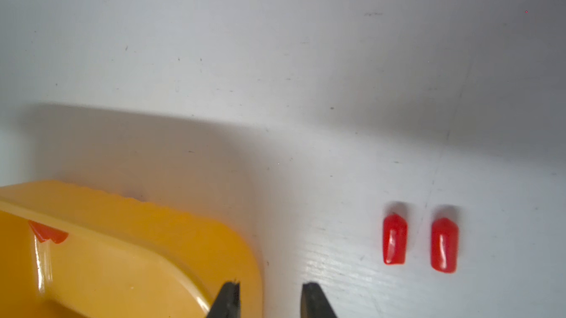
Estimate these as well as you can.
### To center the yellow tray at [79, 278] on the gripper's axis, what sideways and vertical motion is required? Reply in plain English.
Go 160 mm left and 121 mm down.

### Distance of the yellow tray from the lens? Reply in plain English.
242 mm or so.

